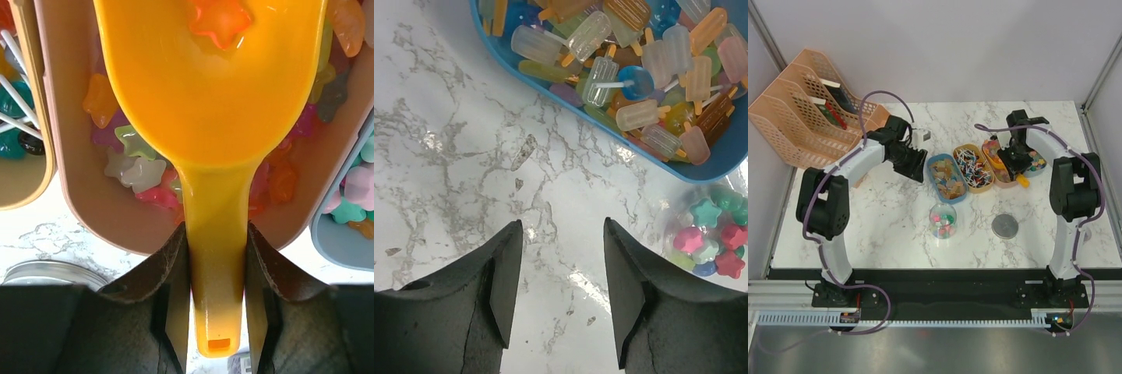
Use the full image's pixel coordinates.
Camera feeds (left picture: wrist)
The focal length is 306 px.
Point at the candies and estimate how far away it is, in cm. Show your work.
Location: (220, 18)
Edge pixels: (188, 25), (250, 25)
Size in pixels = 250 - 188 = 62 px
Actual size: about 1.6 cm
Distance = focal length * actual size / size in pixels = 306 * 1.6 / 62 = 7.9 cm
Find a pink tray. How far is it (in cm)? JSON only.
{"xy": [68, 196], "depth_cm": 11.9}
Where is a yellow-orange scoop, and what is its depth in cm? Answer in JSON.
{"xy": [209, 102], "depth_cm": 8.7}
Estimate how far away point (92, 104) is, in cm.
11.8
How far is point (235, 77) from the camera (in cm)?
8.6
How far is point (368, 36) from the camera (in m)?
0.091
